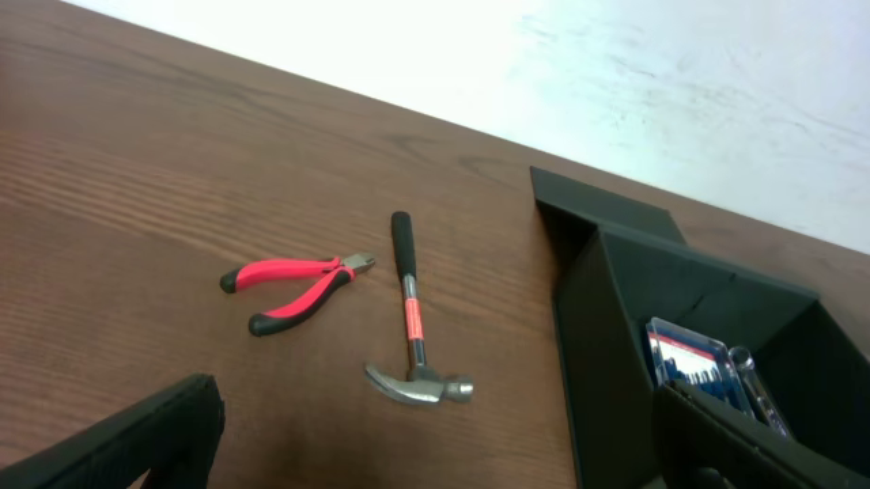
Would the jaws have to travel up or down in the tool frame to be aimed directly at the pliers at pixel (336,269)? Down.
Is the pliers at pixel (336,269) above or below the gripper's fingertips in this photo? Above.
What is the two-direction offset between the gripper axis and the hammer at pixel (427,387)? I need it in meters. Left: 0.006 m, down: 0.122 m.
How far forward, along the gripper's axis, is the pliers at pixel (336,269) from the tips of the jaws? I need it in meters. 0.205 m.
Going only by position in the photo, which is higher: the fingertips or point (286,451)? The fingertips.
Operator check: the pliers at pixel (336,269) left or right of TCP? Left.
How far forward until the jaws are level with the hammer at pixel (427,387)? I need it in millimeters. 131 mm.
